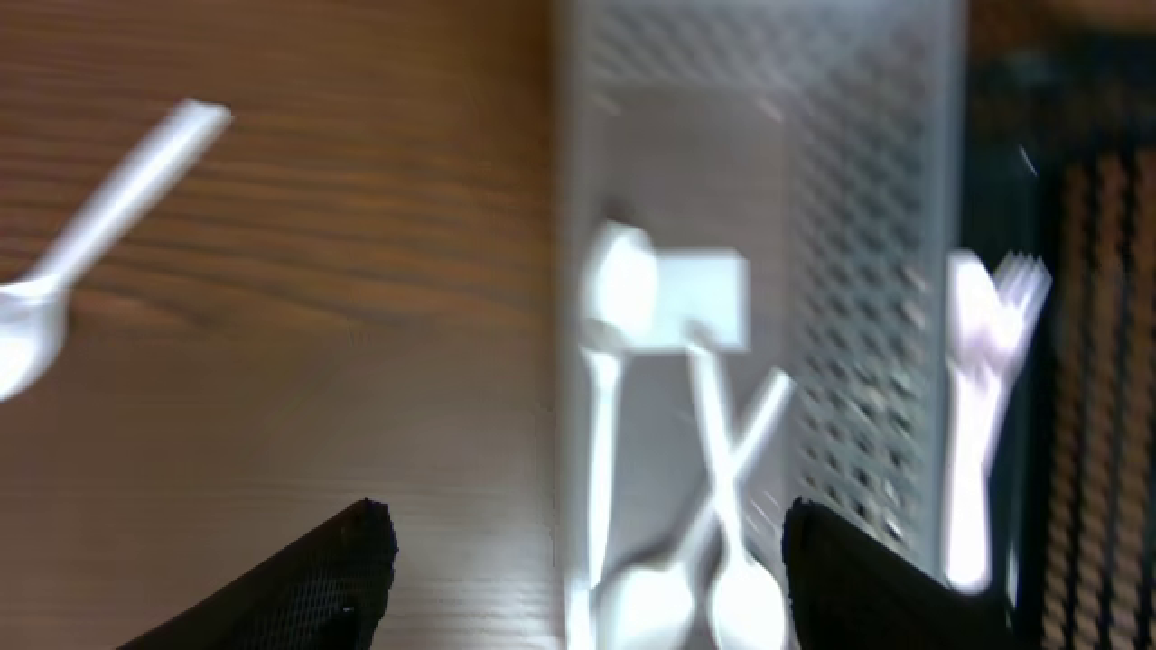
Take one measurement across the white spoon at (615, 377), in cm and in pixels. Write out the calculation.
True size ~ 14.4 cm
Edge pixels: (609, 527), (622, 223)
Size in pixels = sqrt((622 - 609)**2 + (527 - 223)**2) = 304 px
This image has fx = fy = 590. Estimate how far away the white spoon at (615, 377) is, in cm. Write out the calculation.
Depth = focal length * true size / size in pixels = 590 * 14.4 / 304 = 27.9 cm
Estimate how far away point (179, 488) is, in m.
0.259
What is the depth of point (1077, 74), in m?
0.255
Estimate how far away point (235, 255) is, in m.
0.254
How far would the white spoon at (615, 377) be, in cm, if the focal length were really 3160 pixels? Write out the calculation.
Depth = focal length * true size / size in pixels = 3160 * 14.4 / 304 = 149.7 cm
